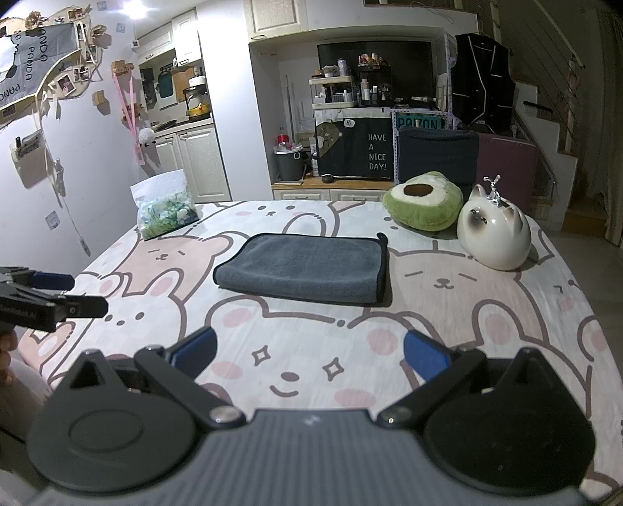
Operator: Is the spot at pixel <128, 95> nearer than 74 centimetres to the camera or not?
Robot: nope
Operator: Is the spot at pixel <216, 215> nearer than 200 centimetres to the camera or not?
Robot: yep
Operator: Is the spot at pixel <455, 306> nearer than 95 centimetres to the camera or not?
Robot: yep
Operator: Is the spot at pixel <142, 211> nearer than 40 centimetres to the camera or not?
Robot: nope
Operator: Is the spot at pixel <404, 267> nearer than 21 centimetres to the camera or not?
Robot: nope
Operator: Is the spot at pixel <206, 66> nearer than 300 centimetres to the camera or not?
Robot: yep
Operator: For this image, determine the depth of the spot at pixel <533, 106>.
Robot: 135.5 centimetres
